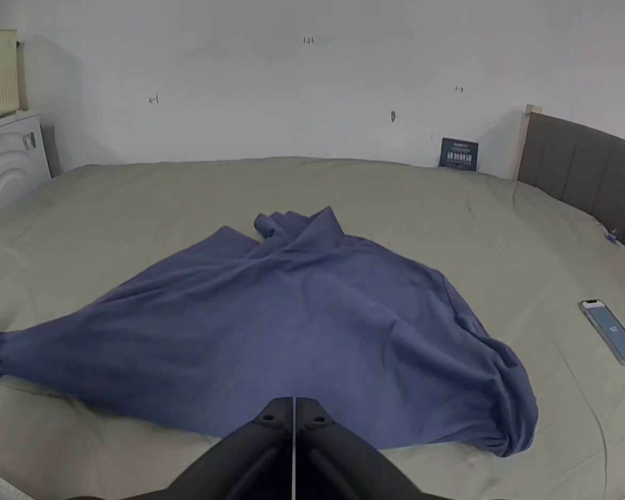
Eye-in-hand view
Looking at this photo, is point <63, 87> or point <66, 205> farther from where the picture was taken?
=> point <63, 87>
Looking at this photo, is point <346, 276> or point <312, 128> farther from where the picture was taken?
=> point <312, 128>
Looking at this photo, is point <496, 223> or point <221, 122> farther from where the picture was taken?
=> point <221, 122>
